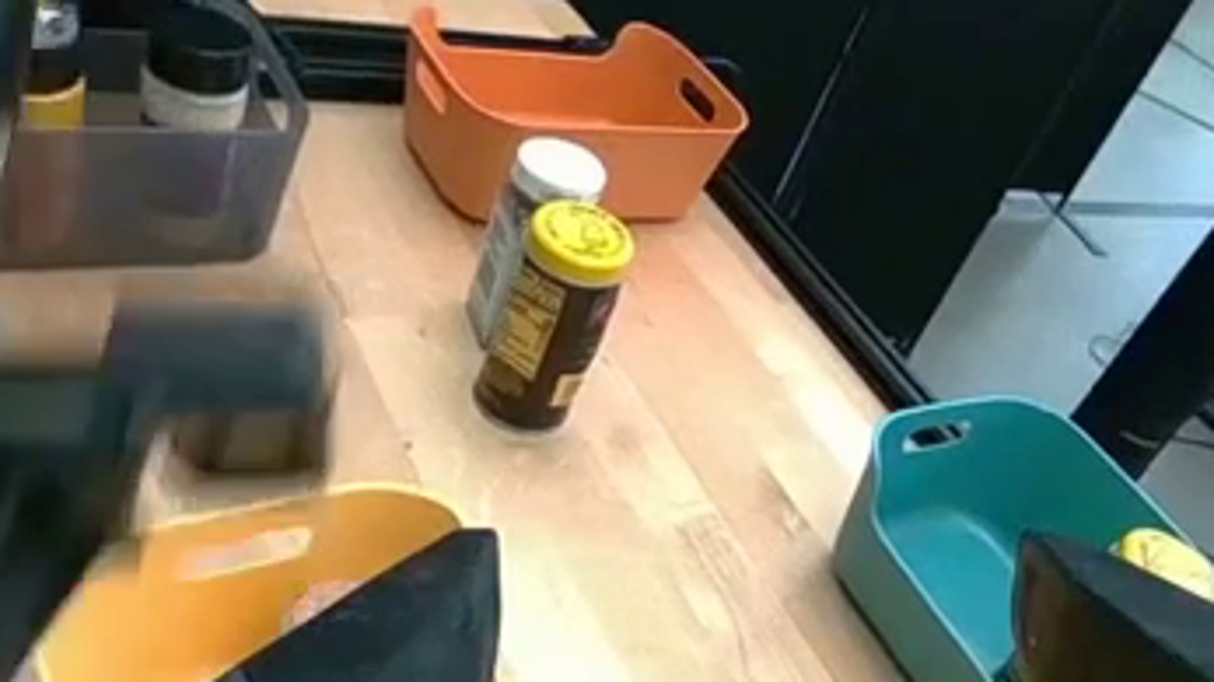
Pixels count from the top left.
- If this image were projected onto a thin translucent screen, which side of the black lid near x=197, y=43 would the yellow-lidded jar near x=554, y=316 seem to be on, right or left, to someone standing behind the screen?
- Left.
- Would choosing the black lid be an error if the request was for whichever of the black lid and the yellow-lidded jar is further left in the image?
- No.
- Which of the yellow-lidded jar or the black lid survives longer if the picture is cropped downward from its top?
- The yellow-lidded jar.
